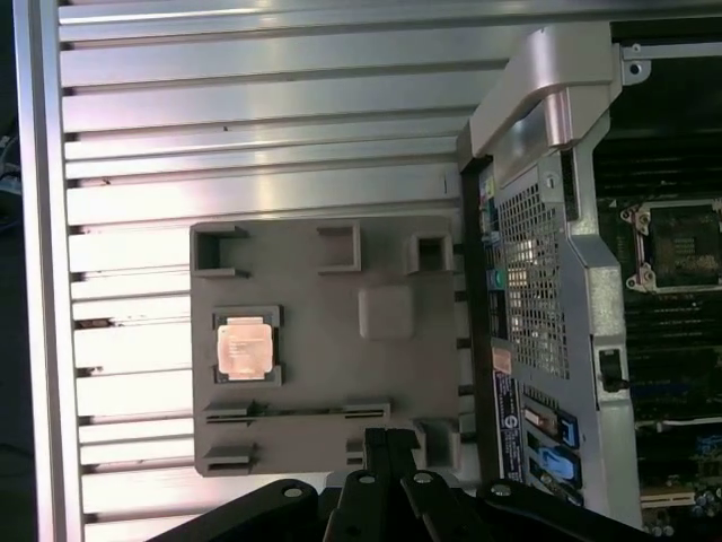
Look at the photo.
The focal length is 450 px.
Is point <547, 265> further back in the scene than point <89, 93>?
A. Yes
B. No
B. No
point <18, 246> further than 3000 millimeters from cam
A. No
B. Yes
A. No
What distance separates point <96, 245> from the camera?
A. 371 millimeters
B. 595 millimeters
A. 371 millimeters
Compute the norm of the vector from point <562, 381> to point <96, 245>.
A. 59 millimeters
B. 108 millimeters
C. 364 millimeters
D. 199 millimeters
C. 364 millimeters
